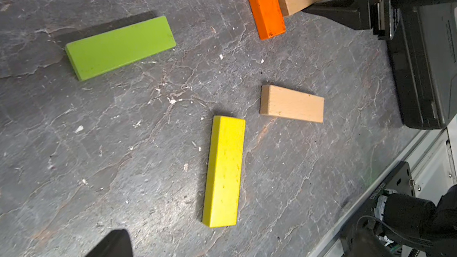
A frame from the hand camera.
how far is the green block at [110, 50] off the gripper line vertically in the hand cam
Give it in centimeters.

up: 2.0

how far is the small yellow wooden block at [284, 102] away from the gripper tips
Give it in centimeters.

21.5

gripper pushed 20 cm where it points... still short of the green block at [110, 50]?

no

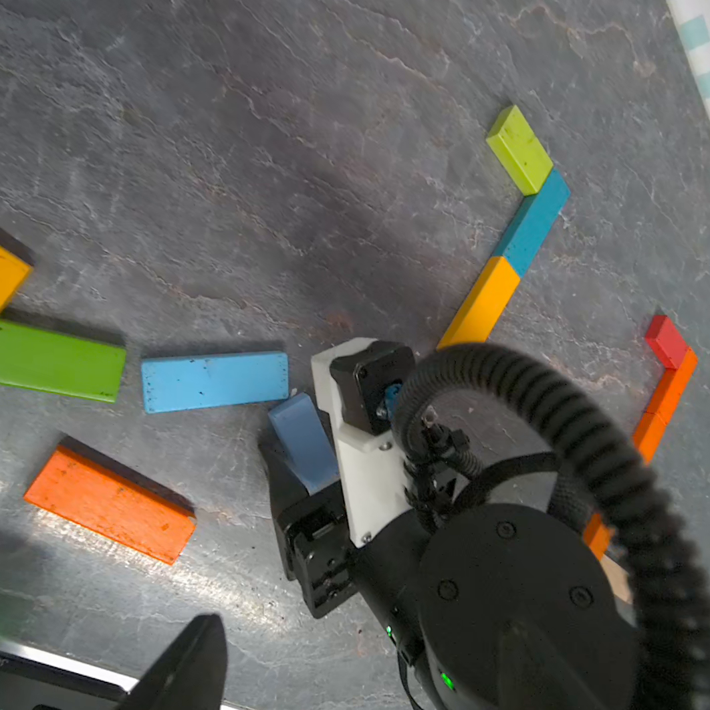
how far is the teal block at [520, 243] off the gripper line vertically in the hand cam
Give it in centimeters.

up: 2.0

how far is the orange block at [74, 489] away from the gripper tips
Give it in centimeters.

21.9

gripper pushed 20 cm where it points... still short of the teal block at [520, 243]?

yes

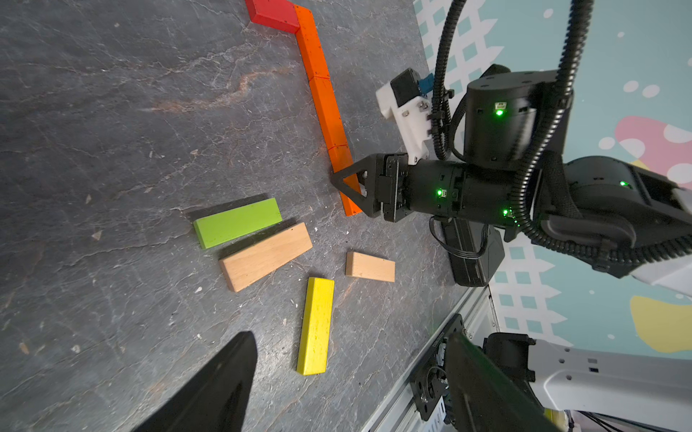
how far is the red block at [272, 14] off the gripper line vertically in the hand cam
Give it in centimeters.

up: 15.2

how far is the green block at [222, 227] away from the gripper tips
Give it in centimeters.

16.4

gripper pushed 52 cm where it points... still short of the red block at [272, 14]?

no

